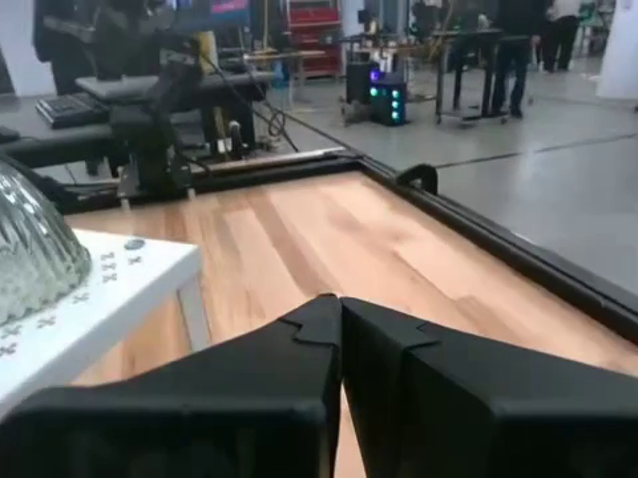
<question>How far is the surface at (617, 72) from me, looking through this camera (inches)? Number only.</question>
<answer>197.0</answer>
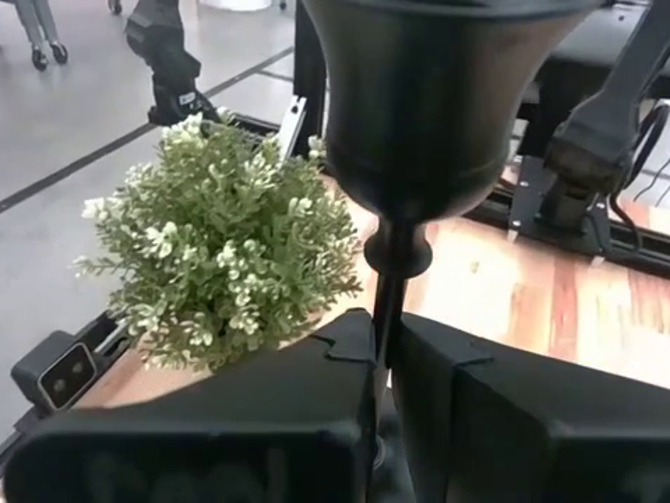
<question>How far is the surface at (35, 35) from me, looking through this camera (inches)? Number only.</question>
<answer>112.3</answer>
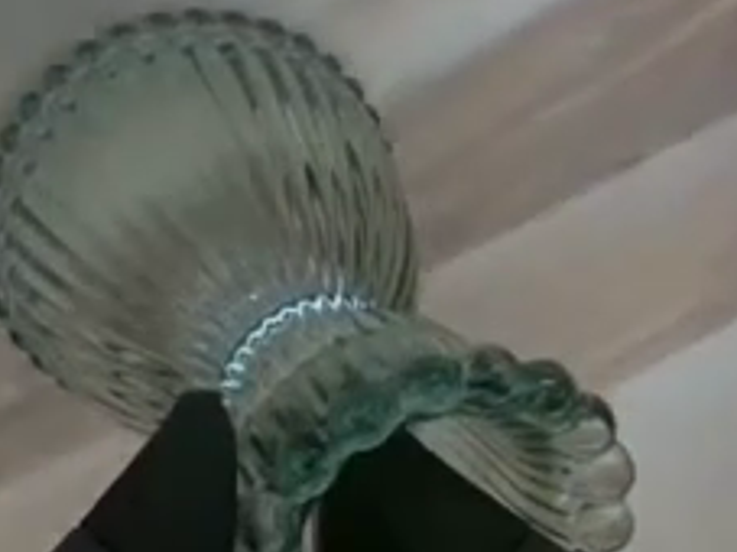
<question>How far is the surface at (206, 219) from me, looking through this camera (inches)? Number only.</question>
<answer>6.2</answer>
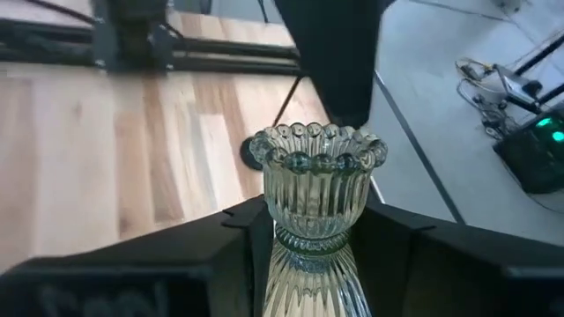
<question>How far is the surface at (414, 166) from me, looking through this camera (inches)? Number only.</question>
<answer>77.2</answer>
